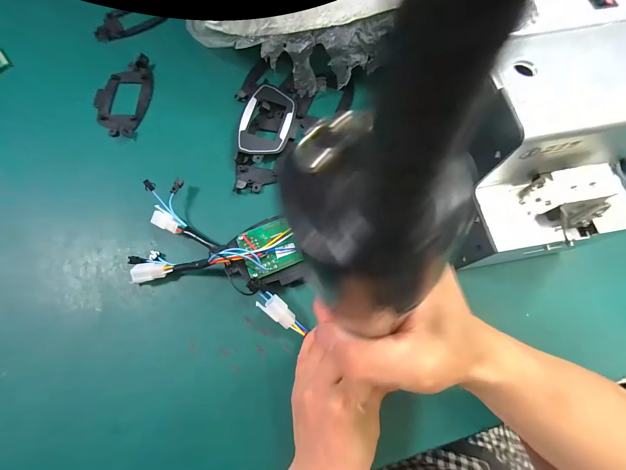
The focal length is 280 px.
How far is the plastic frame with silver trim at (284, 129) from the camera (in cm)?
34.1
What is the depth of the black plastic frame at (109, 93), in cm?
36.0
